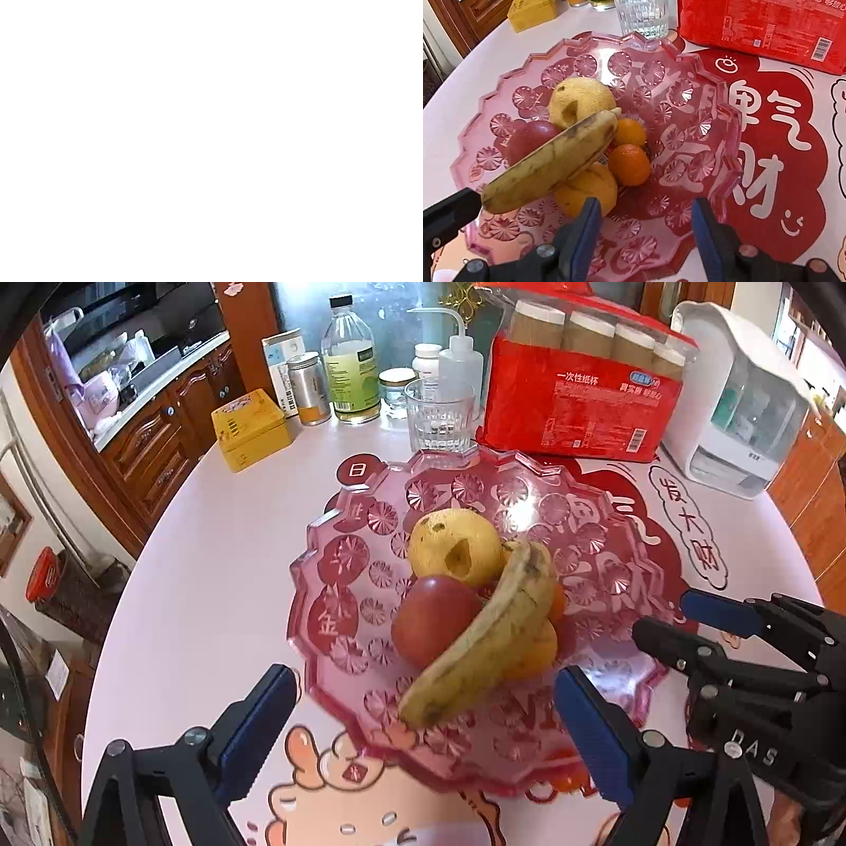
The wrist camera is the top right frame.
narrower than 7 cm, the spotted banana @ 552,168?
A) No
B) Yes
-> B
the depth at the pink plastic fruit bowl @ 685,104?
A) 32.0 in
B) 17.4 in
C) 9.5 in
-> C
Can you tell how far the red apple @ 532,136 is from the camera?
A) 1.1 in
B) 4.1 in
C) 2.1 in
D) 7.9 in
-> D
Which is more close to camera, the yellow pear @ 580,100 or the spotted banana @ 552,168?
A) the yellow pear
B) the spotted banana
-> B
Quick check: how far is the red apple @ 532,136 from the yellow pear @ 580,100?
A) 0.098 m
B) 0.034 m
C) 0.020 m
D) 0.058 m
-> D
